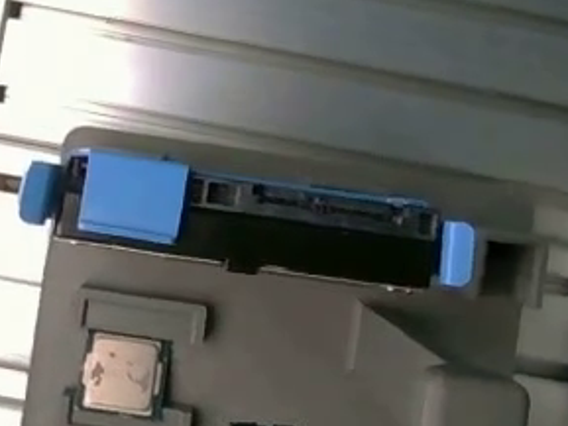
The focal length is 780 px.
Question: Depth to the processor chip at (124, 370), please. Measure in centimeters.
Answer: Around 34.2 cm.

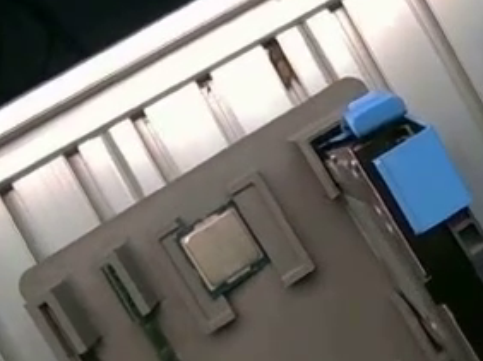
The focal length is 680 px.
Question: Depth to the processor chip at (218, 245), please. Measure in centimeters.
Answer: Around 34.1 cm.

